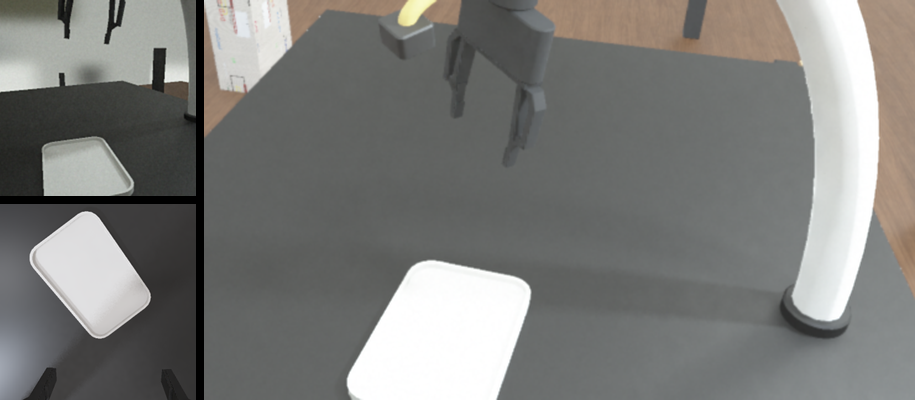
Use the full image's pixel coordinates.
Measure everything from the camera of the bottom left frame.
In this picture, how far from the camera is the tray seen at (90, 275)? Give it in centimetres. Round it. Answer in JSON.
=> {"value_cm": 39}
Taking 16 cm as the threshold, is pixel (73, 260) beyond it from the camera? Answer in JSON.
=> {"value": true}
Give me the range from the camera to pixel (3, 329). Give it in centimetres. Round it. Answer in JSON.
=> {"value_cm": 41}
